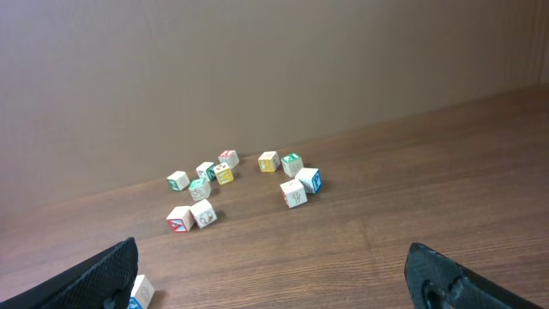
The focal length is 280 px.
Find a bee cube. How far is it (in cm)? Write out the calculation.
Location: (292, 188)
Edges: (290, 181), (298, 204)
Span in pixels = √((298 − 290)² + (204 − 181)²) = 24 px
Actual span ≈ 3.7 cm
Distance from the camera = focal length × actual span ÷ span in pixels = 280 × 3.7 ÷ 24 = 43.2 cm
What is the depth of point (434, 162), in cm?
43.0
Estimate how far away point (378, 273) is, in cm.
28.8
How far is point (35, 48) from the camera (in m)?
0.552
